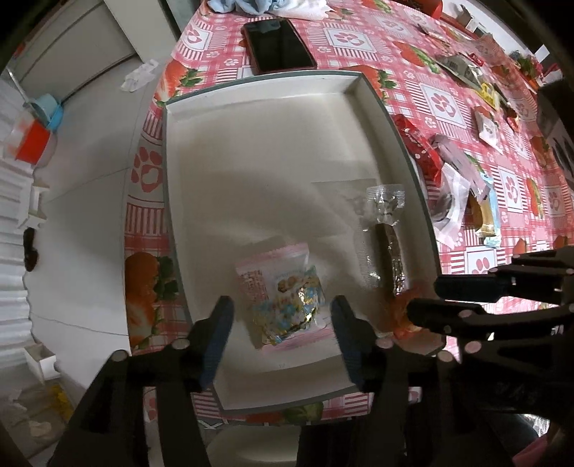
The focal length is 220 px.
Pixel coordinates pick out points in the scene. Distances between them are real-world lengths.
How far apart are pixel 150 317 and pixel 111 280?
0.179ft

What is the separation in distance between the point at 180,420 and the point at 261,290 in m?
0.127

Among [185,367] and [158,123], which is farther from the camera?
[158,123]

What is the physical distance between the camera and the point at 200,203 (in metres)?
0.194

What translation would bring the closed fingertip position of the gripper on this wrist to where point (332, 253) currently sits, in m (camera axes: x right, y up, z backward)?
(0.044, 0.027, -0.061)

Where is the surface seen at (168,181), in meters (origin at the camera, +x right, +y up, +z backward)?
(-0.097, 0.055, -0.166)

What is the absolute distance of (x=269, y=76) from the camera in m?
0.175

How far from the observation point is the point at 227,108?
20.2 cm

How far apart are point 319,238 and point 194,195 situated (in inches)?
4.83

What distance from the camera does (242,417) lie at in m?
0.176

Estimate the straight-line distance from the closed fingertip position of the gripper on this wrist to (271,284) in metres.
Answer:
0.038

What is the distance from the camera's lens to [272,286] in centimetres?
16.7

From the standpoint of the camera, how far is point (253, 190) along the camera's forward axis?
19.7cm

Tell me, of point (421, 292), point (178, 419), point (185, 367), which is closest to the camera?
point (178, 419)

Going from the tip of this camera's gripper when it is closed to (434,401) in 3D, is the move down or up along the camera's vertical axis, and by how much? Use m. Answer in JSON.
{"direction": "down", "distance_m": 0.018}

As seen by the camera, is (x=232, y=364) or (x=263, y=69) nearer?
(x=232, y=364)

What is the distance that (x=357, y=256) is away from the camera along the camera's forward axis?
19.2 centimetres

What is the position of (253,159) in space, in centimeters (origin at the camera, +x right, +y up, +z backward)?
(-2.8, 8.2, -19.9)

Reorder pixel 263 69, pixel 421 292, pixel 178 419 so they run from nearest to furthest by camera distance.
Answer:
pixel 178 419, pixel 421 292, pixel 263 69

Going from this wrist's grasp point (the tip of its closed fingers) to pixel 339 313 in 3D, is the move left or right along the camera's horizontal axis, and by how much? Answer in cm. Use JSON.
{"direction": "right", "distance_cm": 2.9}

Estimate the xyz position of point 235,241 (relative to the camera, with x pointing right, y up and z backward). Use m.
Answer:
(-0.041, 0.003, -0.192)

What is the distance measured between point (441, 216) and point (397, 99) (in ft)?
0.535

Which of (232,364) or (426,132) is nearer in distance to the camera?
(232,364)

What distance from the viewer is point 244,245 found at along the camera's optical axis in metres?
0.192

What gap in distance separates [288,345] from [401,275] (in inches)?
4.65

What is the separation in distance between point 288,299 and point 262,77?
20.9 centimetres

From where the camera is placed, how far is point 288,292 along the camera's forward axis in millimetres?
162
